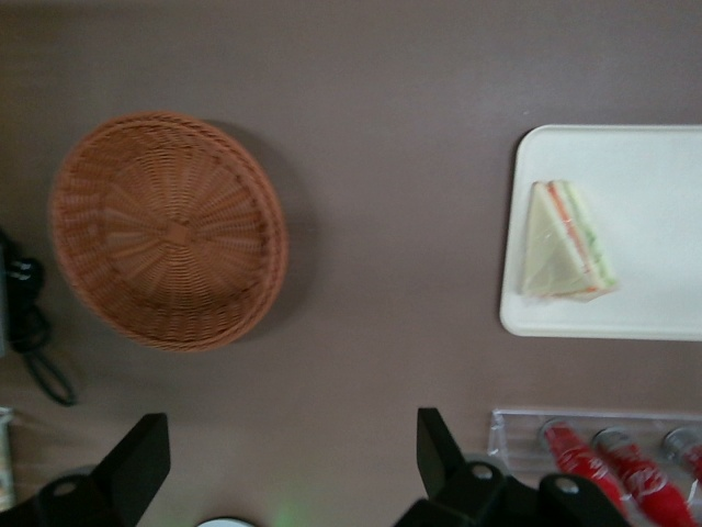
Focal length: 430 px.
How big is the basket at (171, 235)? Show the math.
Physical size ~ 29.0 cm
Opposite edges: (80, 141), (259, 320)
Apparent size = sqrt((259 - 80)**2 + (320 - 141)**2) = 253 px
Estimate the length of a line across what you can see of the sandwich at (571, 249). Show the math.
Physical size ~ 13.3 cm
Opposite edges: (568, 296), (576, 189)
Apparent size = sqrt((576 - 568)**2 + (296 - 189)**2) = 107 px
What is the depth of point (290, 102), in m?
0.510
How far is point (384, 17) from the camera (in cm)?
47.9
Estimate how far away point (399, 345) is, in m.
0.589
